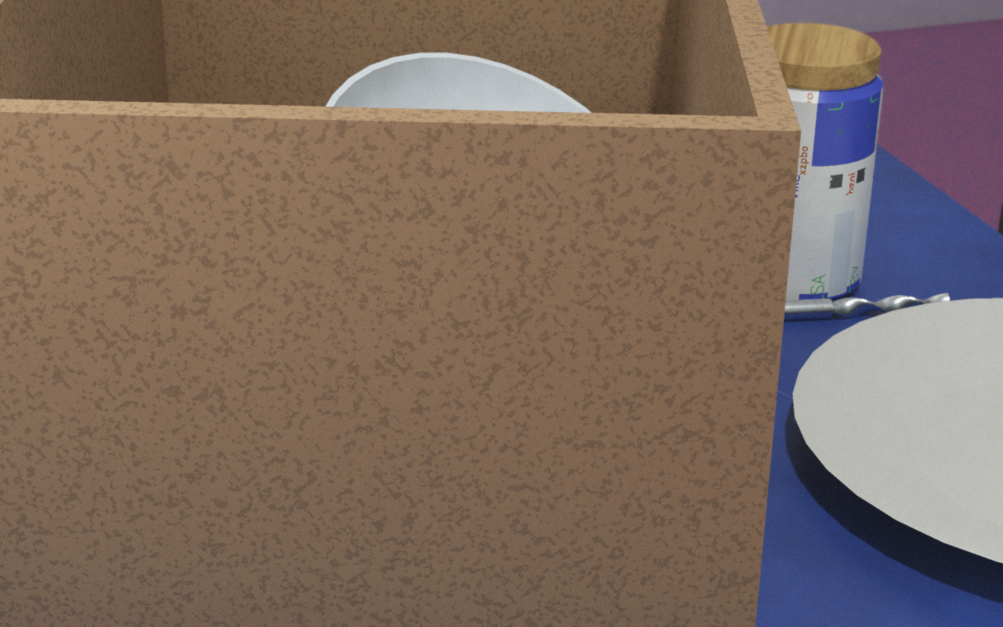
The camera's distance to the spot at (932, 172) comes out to 3.61 m.
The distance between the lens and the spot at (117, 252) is 0.59 m.
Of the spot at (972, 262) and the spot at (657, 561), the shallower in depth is the spot at (657, 561).
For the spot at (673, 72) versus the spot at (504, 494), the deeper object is the spot at (673, 72).
